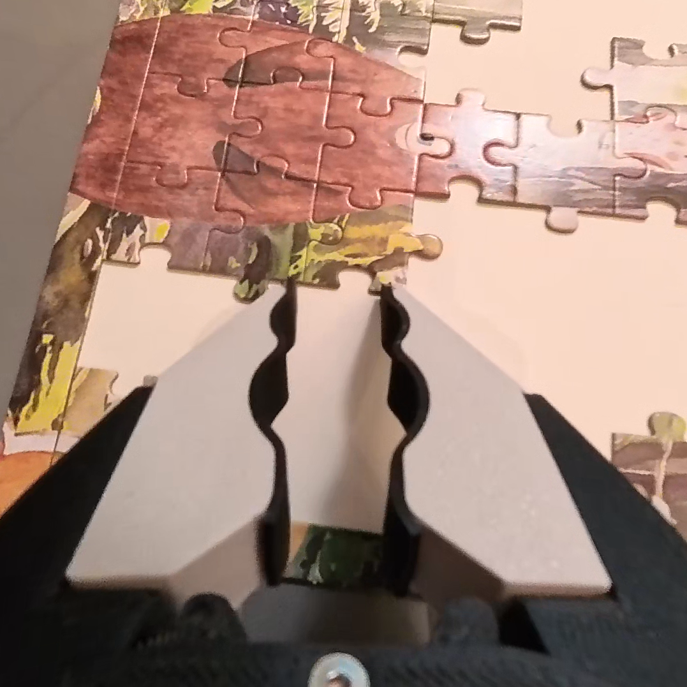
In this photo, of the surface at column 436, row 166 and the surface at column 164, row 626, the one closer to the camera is the surface at column 164, row 626.
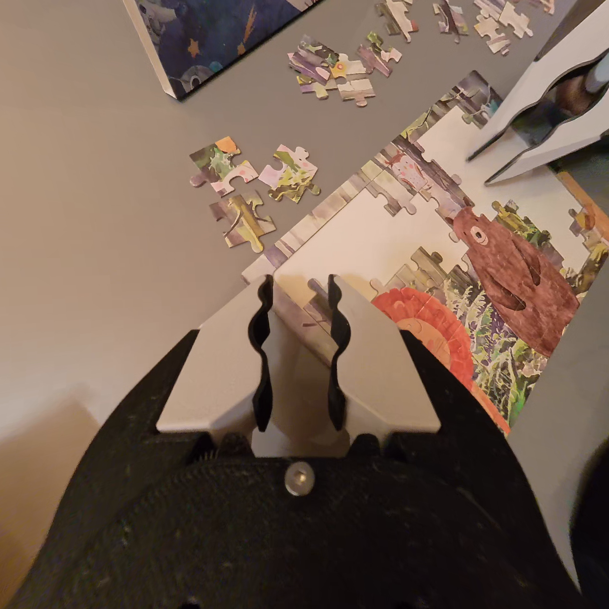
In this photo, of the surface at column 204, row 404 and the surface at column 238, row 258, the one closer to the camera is the surface at column 204, row 404.
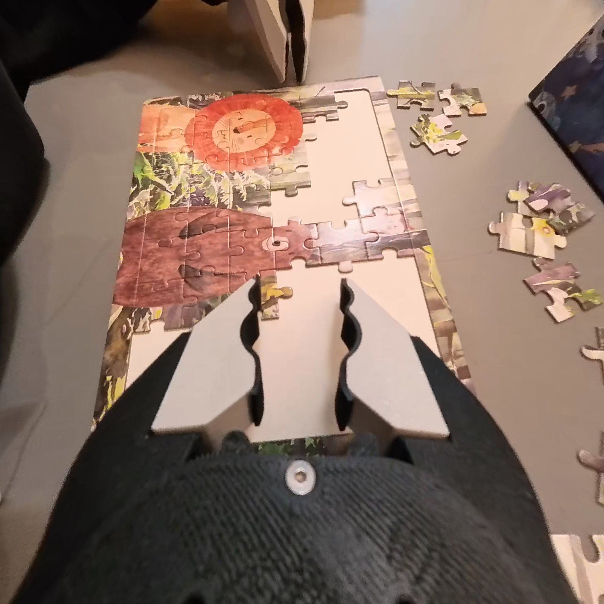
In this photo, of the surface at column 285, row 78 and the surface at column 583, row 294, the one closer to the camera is the surface at column 583, row 294.
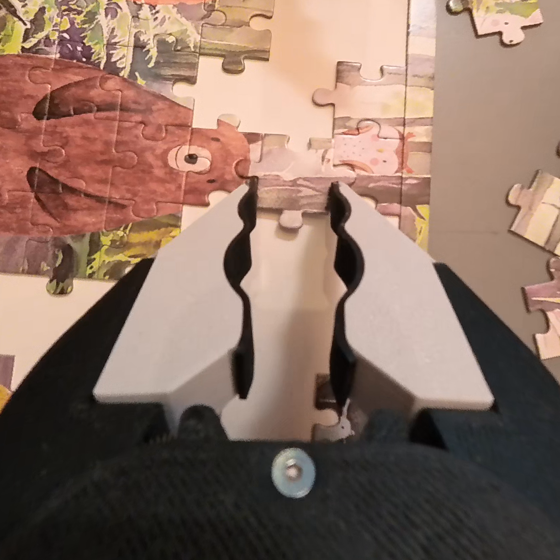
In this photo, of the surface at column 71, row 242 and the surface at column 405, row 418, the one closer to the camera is the surface at column 405, row 418.
